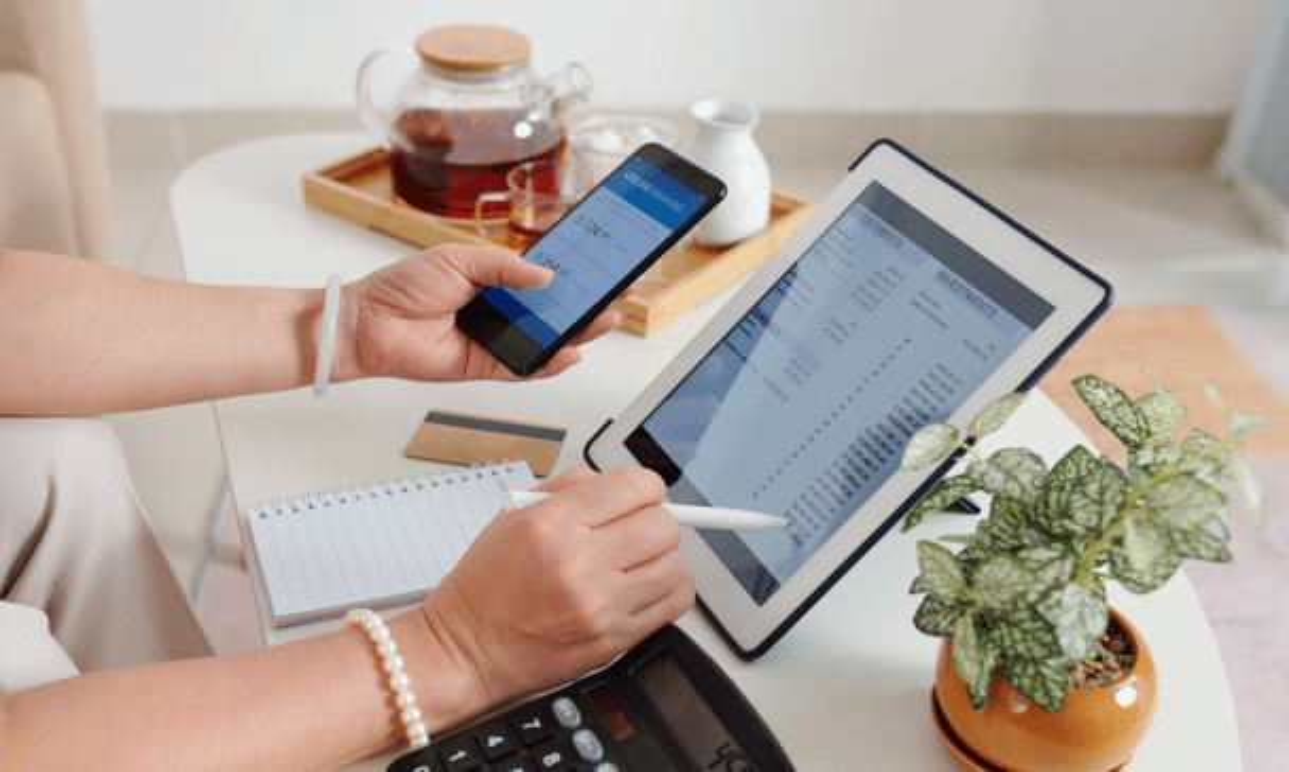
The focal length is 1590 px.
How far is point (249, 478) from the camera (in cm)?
82.7
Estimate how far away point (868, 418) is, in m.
0.740
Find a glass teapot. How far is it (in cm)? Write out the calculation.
Location: (467, 115)
Edge pixels: (384, 145), (586, 71)
Span in pixels = √((586 − 384)² + (145 − 71)²) = 215 px
True span ≈ 14.4 cm
Distance from the camera = focal length × true span / span in pixels = 1590 × 14.4 / 215 = 106.5 cm
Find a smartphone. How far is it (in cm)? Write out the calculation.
Location: (592, 257)
Edge pixels: (488, 351), (696, 166)
Span in pixels = √((696 − 488)² + (351 − 166)²) = 278 px
True span ≈ 15.1 cm
Distance from the camera = focal length × true span / span in pixels = 1590 × 15.1 / 278 = 86.4 cm
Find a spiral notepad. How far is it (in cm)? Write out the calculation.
Location: (374, 539)
Edge pixels: (261, 575), (535, 482)
Span in pixels = √((535 − 261)² + (575 − 482)²) = 289 px
True span ≈ 14.1 cm
Distance from the camera = focal length × true span / span in pixels = 1590 × 14.1 / 289 = 77.6 cm
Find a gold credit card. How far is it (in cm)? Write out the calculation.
Location: (486, 440)
Edge pixels: (412, 437), (558, 446)
Span in pixels = √((558 − 412)² + (446 − 437)²) = 146 px
True span ≈ 7.9 cm
Distance from the camera = focal length × true span / span in pixels = 1590 × 7.9 / 146 = 86.0 cm
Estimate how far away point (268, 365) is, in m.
0.859
